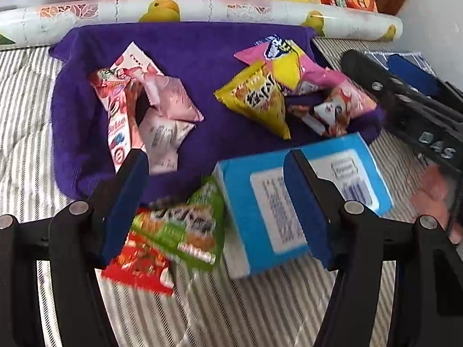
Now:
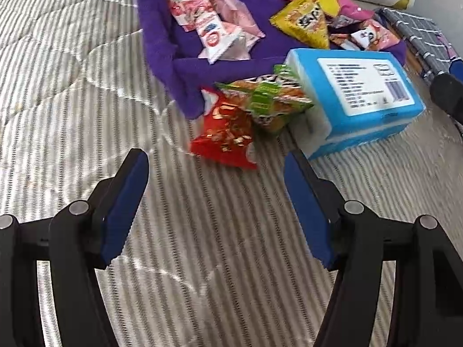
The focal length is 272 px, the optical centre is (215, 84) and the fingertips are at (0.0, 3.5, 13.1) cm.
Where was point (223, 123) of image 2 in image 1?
[133, 251]
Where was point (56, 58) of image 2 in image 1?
out of view
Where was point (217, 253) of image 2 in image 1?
out of view
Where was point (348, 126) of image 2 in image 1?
[276, 265]
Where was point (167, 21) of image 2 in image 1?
[88, 112]
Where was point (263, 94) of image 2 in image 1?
[163, 241]
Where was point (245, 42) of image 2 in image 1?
[174, 136]
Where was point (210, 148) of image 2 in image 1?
[121, 274]
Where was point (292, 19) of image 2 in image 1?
[239, 95]
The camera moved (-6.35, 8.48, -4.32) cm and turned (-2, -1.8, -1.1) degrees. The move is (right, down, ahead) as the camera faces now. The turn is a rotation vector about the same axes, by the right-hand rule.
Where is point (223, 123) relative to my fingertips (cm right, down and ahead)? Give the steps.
In image 1: (133, 251)
Lens distortion: too large to triangulate
Estimated depth ≈ 21.6 cm
Right of the camera = (x - centre x) × depth / focal length = (223 - 215) × 21.6 / 272 = 0.6 cm
Down from the camera = (y - centre y) × depth / focal length = (123 - 84) × 21.6 / 272 = 3.1 cm
From the fingertips = (right, down, depth) - fingertips = (0.6, 3.1, 21.6) - (0.0, 3.5, 13.1) = (0.6, -0.4, 8.5) cm
Is that point where the fingertips would close? no
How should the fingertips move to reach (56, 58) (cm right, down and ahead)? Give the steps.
In image 1: out of view, so can't triangulate
Estimated depth ≈ 25.4 cm
Right of the camera ≈ -17.0 cm
Down from the camera ≈ -2.8 cm
From the fingertips = (right, down, depth) - fingertips = (-17.0, -2.8, 25.4) - (0.0, 3.5, 13.1) = (-17.0, -6.3, 12.3) cm
Is that point where the fingertips would close? no
